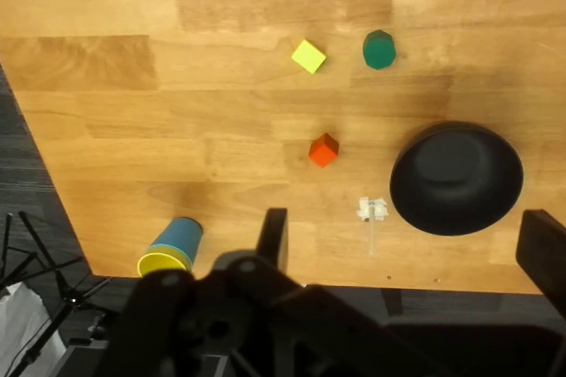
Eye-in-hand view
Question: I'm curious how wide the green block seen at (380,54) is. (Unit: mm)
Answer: My estimate is 37 mm.

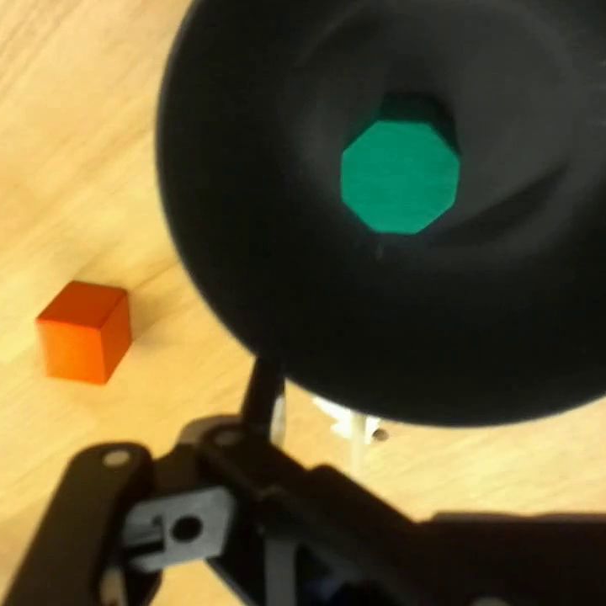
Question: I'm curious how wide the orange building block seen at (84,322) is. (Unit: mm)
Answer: My estimate is 43 mm.

